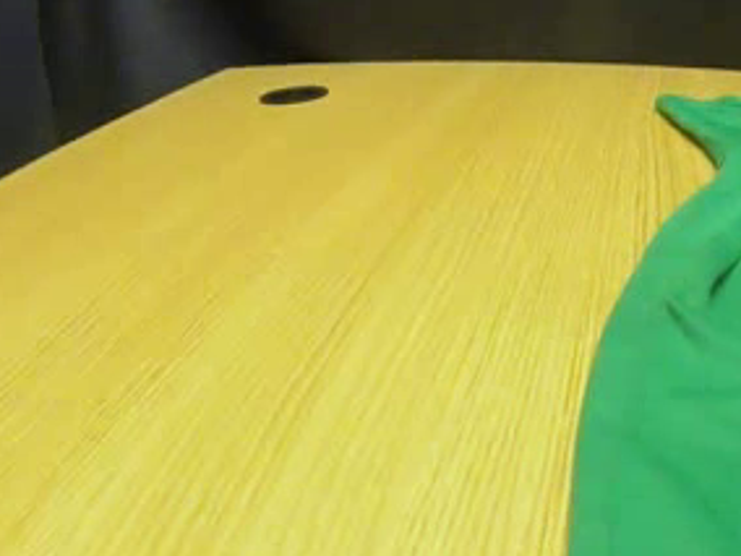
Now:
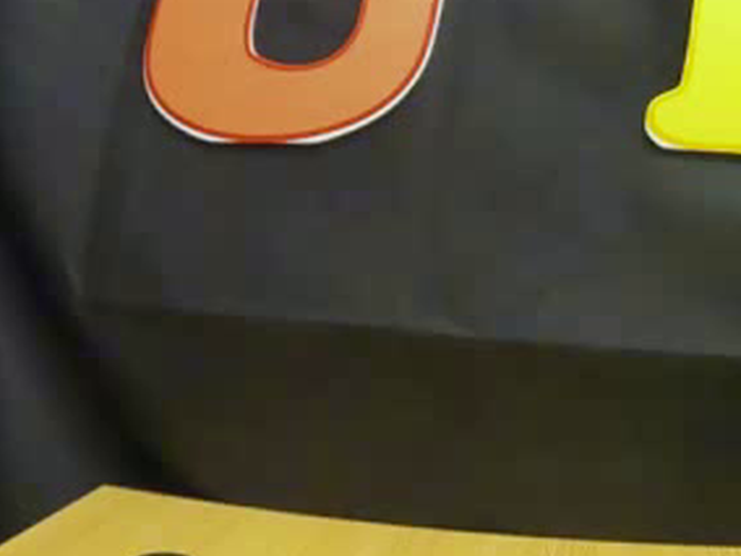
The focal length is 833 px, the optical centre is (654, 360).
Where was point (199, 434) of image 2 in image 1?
[320, 3]
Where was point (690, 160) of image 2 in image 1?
out of view
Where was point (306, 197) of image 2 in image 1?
out of view
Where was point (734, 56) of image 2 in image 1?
out of view
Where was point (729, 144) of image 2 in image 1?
out of view
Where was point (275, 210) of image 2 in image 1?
out of view
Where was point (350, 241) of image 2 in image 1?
out of view
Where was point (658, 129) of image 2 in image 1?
out of view
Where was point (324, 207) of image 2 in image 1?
out of view
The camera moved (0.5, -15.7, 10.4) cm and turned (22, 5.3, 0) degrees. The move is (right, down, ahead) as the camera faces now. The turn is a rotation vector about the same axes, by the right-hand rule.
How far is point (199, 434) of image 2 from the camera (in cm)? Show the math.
Match in image 1: (320, 3)
Lens distortion: too large to triangulate
Estimated depth ≈ 58.3 cm
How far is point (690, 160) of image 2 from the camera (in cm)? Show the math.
Match in image 1: out of view, so can't triangulate
Estimated depth ≈ 57.9 cm
